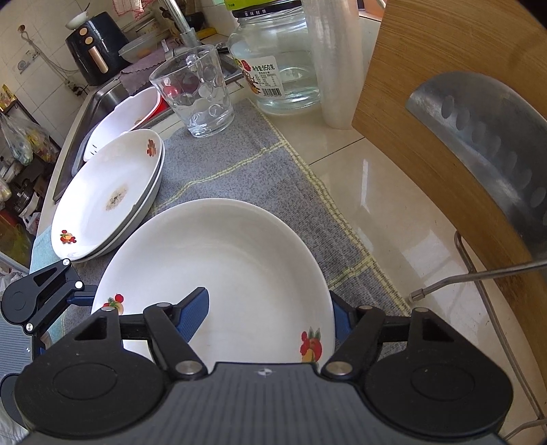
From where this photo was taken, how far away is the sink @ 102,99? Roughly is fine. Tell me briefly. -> From the lens, the sink @ 102,99 is about 26 inches away.
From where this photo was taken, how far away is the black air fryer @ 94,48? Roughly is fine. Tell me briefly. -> From the lens, the black air fryer @ 94,48 is about 23 inches away.
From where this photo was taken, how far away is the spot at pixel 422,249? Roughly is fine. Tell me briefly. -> From the lens, the spot at pixel 422,249 is about 6 inches away.
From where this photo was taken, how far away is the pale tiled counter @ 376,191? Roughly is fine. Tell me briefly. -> From the lens, the pale tiled counter @ 376,191 is about 8 inches away.
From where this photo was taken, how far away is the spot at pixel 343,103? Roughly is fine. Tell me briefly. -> From the lens, the spot at pixel 343,103 is about 8 inches away.
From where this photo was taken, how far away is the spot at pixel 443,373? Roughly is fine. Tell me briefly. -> From the lens, the spot at pixel 443,373 is about 2 inches away.
